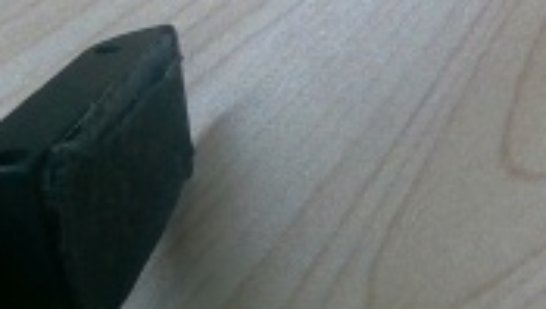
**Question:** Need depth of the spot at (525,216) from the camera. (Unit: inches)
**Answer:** 3.8 inches

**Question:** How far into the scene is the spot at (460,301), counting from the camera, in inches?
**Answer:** 3.7 inches

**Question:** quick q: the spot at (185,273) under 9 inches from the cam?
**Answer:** Yes

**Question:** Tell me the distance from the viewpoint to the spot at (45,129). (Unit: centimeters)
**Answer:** 7.2 centimeters

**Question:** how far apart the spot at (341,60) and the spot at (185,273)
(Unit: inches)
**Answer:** 1.6 inches

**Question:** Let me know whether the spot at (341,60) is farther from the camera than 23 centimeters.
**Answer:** No

